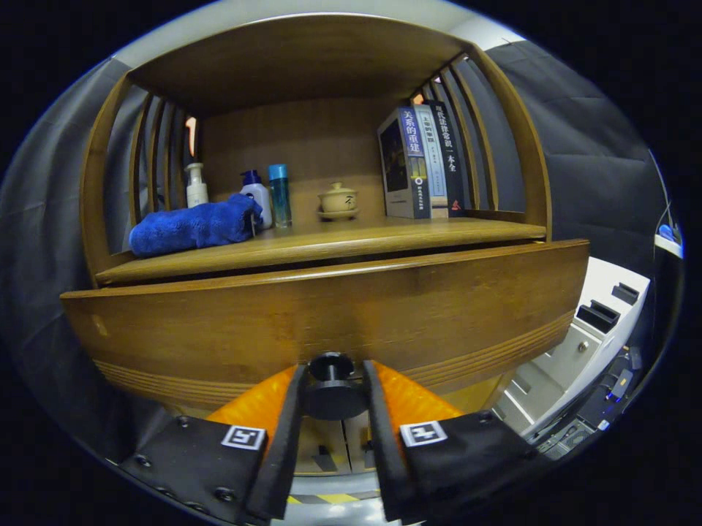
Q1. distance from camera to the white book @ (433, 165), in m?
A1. ~0.358 m

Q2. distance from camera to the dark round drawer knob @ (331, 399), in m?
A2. ~0.109 m

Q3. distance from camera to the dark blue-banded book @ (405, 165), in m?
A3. ~0.372 m

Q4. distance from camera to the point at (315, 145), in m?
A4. ~0.492 m

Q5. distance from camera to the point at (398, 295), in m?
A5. ~0.143 m

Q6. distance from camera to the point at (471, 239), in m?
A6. ~0.195 m

